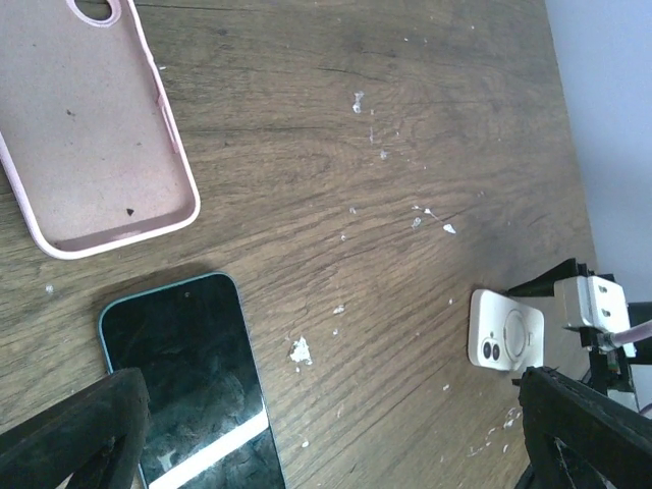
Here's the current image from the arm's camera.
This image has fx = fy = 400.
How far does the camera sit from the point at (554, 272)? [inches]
Roughly 15.7 in from the viewpoint.

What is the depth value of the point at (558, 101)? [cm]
About 61.9 cm.

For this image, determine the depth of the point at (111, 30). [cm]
About 20.0 cm.

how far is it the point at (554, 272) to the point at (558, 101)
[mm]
Just about 360 mm.

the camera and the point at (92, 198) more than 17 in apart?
no

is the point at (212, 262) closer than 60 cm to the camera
yes

